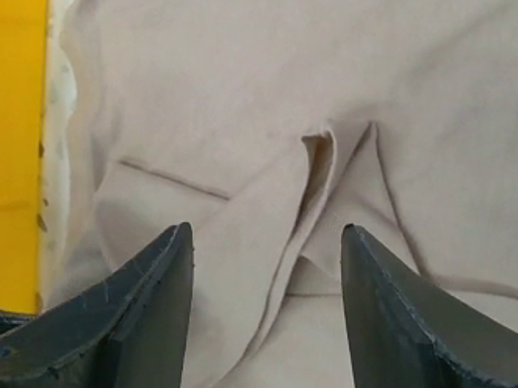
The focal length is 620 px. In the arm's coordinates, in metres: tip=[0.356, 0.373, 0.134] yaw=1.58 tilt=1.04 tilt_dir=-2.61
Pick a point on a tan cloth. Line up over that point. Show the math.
Tan cloth: pixel (443, 16)
Spot straight below the gripper: (463, 206)
Offset right in the image ≈ -0.006 m
Offset up in the image ≈ 0.073 m
Image right, in the arm's axes = (cos(yaw), sin(yaw)) = (cos(1.58), sin(1.58)) = (-0.009, 1.000)
Image up, in the arm's axes = (-sin(yaw), cos(yaw)) = (-1.000, -0.009)
Move = offset right · image right + offset up · image up = -0.006 · (-0.009, 1.000) + 0.073 · (-1.000, -0.009) = (-0.073, -0.007) m
New position = tip + move = (0.356, 0.373) + (-0.073, -0.007) = (0.283, 0.366) m
Distance to move = √((-0.073)² + (-0.007)²) = 0.073 m
Already lined up (within 0.02 m)? 0.073 ≥ 0.02, so no
